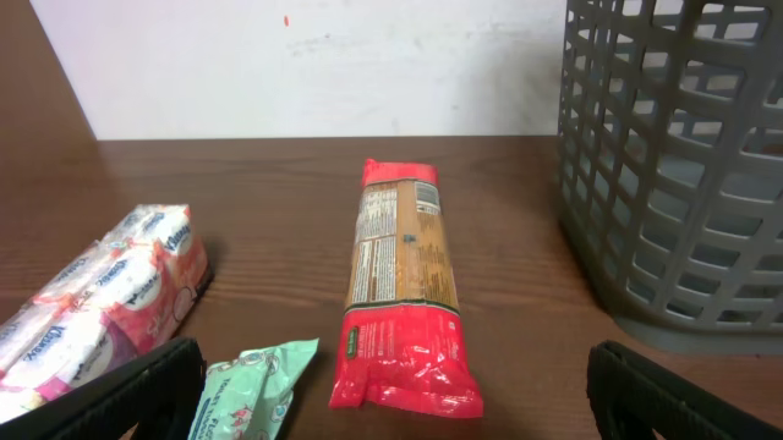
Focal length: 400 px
To keep a tool well away from the red pasta package, on which side of the mint packet near x=248, y=389 should it wait, left or right in the image?
left
A point one quarter of the way from the red pasta package toward the mint packet near x=248, y=389 lies on which side of the red pasta package, left or right?
left
